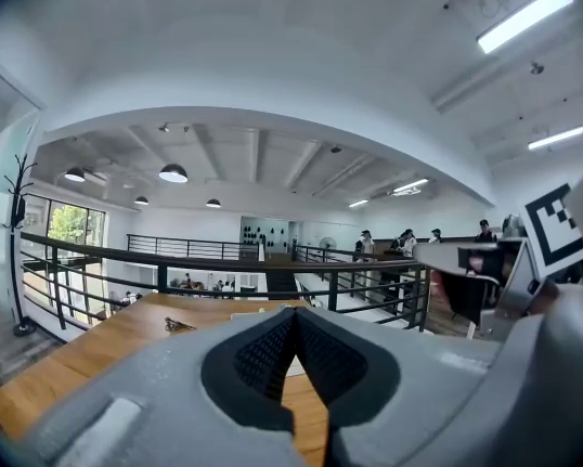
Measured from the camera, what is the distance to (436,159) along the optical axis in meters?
1.632

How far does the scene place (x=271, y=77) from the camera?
1174mm

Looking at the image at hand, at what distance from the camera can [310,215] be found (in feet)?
26.025

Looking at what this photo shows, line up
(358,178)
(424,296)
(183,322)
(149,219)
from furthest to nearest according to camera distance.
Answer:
1. (149,219)
2. (358,178)
3. (424,296)
4. (183,322)

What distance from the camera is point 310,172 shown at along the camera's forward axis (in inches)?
220.93

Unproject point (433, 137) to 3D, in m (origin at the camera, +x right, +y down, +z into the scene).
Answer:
(2.060, -1.391, 1.672)

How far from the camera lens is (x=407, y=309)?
214.8cm

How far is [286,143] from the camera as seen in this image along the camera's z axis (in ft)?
13.476

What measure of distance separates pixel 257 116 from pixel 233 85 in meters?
0.402

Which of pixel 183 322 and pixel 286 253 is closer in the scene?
pixel 183 322

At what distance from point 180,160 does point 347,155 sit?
5.251 meters

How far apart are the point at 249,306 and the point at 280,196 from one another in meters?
6.982

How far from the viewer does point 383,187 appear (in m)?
5.382

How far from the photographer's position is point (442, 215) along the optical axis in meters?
4.306

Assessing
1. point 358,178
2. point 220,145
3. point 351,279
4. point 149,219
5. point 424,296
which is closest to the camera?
point 424,296

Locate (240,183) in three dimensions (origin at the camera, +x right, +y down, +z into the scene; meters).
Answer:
(-2.326, -2.232, 7.019)

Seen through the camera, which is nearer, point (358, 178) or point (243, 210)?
point (358, 178)

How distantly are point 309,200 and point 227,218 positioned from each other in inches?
156.58

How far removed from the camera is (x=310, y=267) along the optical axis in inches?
49.70

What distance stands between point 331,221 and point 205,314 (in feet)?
25.471

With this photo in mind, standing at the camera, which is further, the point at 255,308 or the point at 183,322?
the point at 255,308

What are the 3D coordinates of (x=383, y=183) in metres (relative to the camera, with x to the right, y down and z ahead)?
(3.254, -1.767, 5.187)

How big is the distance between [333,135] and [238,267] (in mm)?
1428
